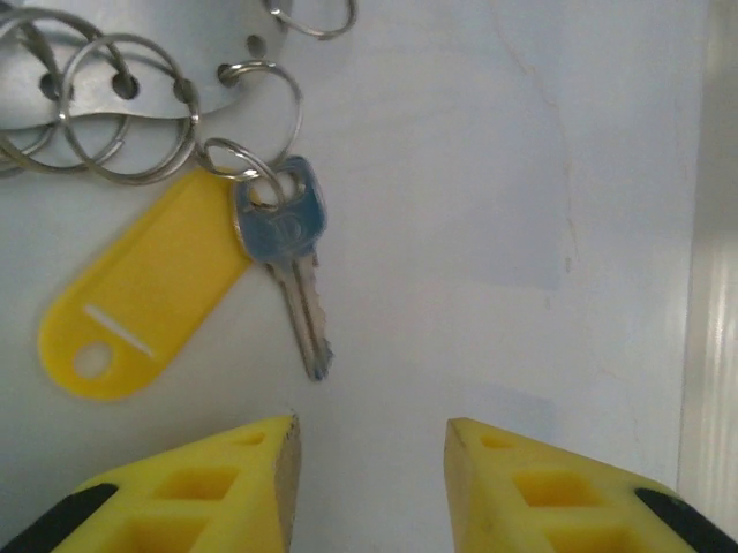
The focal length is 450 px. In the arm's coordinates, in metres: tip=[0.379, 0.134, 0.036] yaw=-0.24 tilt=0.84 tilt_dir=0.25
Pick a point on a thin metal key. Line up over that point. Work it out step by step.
Thin metal key: pixel (280, 233)
Spot straight below the gripper: (310, 408)
Error right in the picture ≈ -0.008 m
Error up in the picture ≈ 0.042 m
Picture right, in the arm's axes = (cos(yaw), sin(yaw)) = (cos(-0.24), sin(-0.24)) = (0.971, -0.238)
Picture up, in the arm's axes = (-sin(yaw), cos(yaw)) = (0.238, 0.971)
Move = error right * picture right + error up * picture up = -0.008 * (0.971, -0.238) + 0.042 * (0.238, 0.971) = (0.002, 0.043) m
Goal = tip + move = (0.379, 0.134) + (0.002, 0.043) = (0.381, 0.177) m
Distance to move = sqrt(0.002^2 + 0.043^2) = 0.043 m
Lined up before moving (within 0.02 m)? 0.043 >= 0.02, so no
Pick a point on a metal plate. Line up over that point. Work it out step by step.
Metal plate: pixel (203, 37)
Spot straight below the gripper: (310, 408)
Error right in the picture ≈ -0.023 m
Error up in the picture ≈ 0.079 m
Picture right, in the arm's axes = (cos(yaw), sin(yaw)) = (cos(-0.24), sin(-0.24)) = (0.971, -0.238)
Picture up, in the arm's axes = (-sin(yaw), cos(yaw)) = (0.238, 0.971)
Move = error right * picture right + error up * picture up = -0.023 * (0.971, -0.238) + 0.079 * (0.238, 0.971) = (-0.004, 0.082) m
Goal = tip + move = (0.379, 0.134) + (-0.004, 0.082) = (0.375, 0.216) m
Distance to move = sqrt((-0.004)^2 + 0.082^2) = 0.082 m
Lined up before moving (within 0.02 m)? 0.082 >= 0.02, so no
